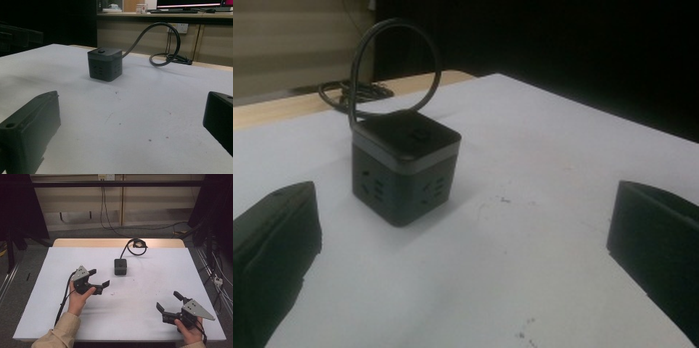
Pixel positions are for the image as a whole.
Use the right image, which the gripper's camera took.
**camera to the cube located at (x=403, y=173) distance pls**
Approx. 19.5 cm.

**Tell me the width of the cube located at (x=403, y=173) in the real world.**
Approx. 7.3 cm.

